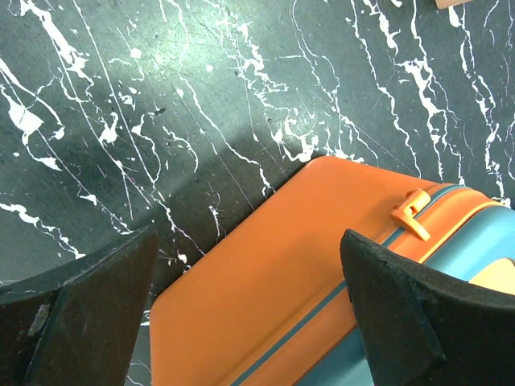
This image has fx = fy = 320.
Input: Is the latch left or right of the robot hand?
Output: Right for the latch.
